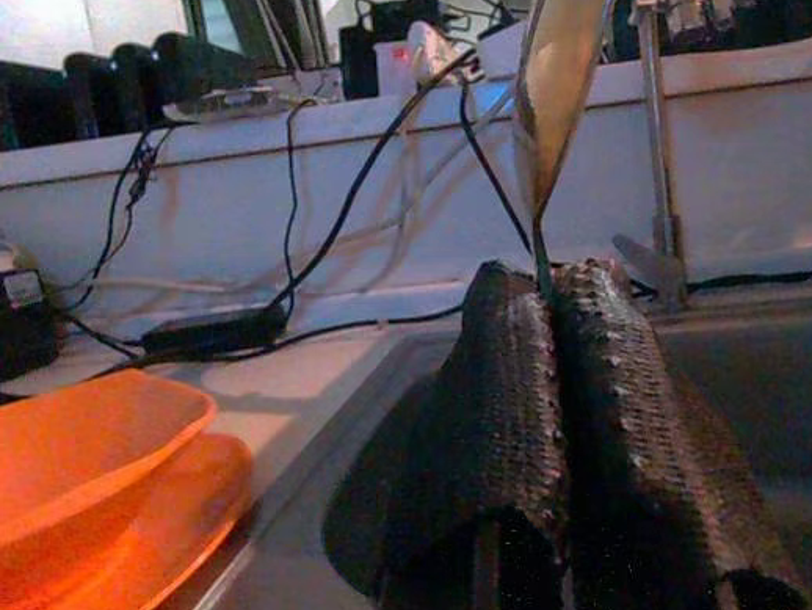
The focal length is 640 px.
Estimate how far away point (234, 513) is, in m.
0.291
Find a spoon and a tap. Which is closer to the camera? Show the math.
Spoon: at (572, 24), depth ≈ 9.8 cm
Tap: at (654, 77), depth ≈ 53.9 cm
Compare the depths: 9.8 < 53.9
Answer: spoon
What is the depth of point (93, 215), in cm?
66.9
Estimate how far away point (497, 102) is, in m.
0.571
